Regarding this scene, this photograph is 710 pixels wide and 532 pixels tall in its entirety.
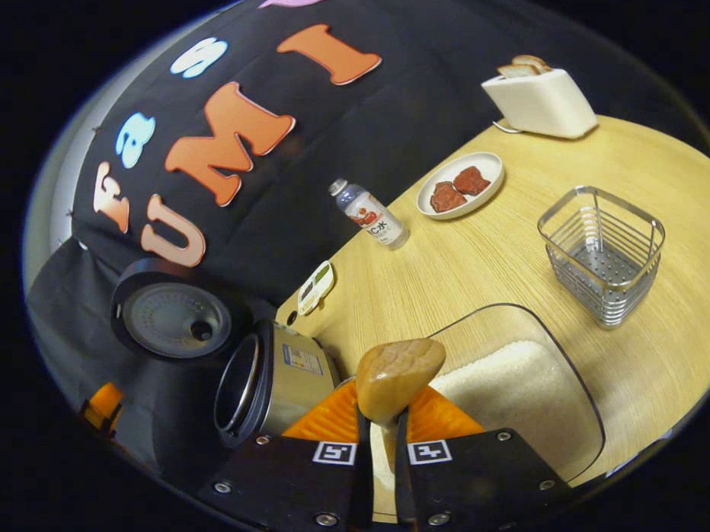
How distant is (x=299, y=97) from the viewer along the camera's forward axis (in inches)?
17.88

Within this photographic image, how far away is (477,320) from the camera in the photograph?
24.1 centimetres

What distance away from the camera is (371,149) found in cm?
55.6

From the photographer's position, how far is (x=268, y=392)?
217 mm

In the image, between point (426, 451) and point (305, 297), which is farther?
point (305, 297)

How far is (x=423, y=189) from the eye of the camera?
18.94 inches

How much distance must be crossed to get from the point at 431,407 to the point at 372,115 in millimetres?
640

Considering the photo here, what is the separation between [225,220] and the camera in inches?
26.13

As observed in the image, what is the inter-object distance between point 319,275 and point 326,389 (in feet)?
1.484

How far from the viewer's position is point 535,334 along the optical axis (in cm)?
17.6

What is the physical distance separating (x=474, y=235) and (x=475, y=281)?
0.093 meters

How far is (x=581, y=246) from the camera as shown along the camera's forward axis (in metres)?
0.169

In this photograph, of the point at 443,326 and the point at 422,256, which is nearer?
the point at 443,326

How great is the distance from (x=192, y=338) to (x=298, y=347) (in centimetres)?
21.9

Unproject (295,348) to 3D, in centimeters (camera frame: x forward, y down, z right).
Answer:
(29.9, 12.2, -8.0)

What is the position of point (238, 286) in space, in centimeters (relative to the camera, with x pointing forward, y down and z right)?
(83.0, 8.4, -43.6)

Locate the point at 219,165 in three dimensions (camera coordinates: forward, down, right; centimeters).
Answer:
(55.2, -31.5, -38.6)

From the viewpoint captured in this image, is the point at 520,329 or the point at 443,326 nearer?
the point at 520,329

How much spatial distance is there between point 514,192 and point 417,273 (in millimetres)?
220

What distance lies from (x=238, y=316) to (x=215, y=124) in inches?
22.47

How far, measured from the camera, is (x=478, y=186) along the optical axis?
1.194ft

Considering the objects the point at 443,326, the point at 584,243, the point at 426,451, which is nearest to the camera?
the point at 426,451

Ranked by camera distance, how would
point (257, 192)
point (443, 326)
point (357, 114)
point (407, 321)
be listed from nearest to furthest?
point (443, 326) → point (407, 321) → point (357, 114) → point (257, 192)
